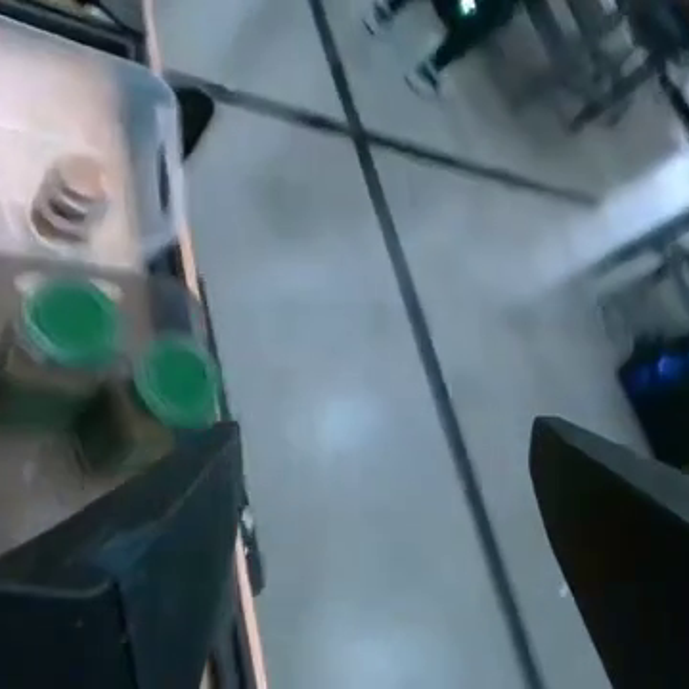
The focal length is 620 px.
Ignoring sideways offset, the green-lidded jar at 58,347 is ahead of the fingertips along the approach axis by 16.4 cm.
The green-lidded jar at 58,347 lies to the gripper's left.
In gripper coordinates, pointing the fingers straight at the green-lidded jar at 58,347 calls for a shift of 13.2 cm left and 4.2 cm down.
